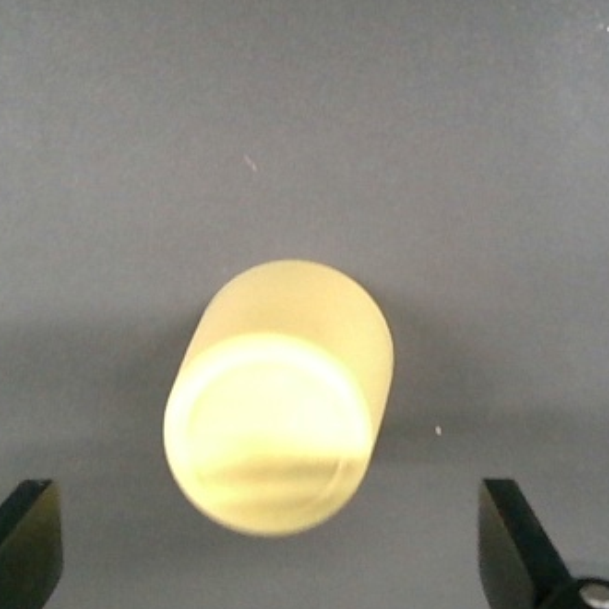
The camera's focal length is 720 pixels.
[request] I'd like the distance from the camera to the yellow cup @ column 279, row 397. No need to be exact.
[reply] Roughly 7 in.
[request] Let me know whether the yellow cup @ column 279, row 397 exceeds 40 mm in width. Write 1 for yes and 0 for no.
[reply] 1
